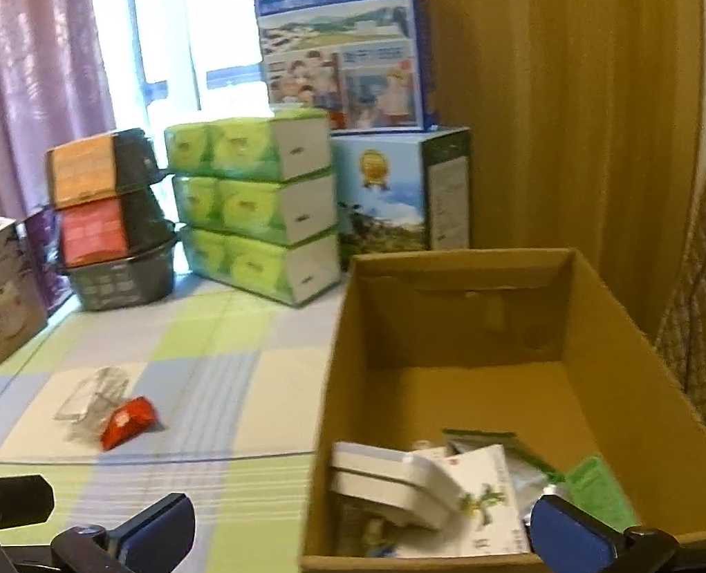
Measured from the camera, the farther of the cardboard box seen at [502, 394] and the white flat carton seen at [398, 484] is the cardboard box.
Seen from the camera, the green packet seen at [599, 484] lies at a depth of 11 inches.
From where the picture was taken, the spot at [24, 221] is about 27 inches away.
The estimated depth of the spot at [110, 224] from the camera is 27 inches.
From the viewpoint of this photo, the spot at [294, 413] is 19 inches away.
